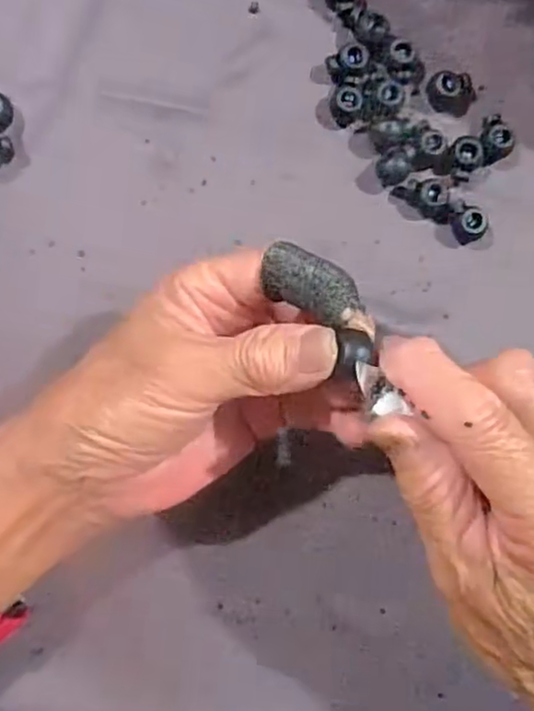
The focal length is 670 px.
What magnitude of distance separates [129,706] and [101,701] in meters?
0.012

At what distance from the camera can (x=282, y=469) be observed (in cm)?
29.5

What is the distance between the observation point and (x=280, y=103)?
0.307 meters

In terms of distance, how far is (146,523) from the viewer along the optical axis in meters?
0.285

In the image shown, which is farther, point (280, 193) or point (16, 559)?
point (280, 193)

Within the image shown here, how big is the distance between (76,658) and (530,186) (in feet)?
0.971

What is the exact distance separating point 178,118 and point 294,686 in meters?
0.260

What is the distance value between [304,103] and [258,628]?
0.782ft

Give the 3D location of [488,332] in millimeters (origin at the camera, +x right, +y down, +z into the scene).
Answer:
(102, -10, 303)

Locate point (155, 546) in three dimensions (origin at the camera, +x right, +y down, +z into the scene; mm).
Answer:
(-48, 83, 287)

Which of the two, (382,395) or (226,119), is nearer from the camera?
(382,395)

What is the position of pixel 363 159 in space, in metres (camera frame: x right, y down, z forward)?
(0.044, -0.089, 0.306)

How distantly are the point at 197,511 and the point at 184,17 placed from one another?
221mm

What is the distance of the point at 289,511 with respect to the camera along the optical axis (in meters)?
0.296

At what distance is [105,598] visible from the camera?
0.288 m

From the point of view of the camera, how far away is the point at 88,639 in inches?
11.36

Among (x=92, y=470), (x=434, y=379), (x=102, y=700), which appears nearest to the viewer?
(x=434, y=379)

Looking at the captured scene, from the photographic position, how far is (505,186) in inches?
12.20

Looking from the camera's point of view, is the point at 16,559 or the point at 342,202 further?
the point at 342,202

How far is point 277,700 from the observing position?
0.960 feet

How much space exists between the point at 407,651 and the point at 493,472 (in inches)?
6.21

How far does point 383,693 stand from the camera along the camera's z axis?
294 millimetres

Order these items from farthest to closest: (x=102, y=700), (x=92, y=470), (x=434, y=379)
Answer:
(x=102, y=700) → (x=92, y=470) → (x=434, y=379)
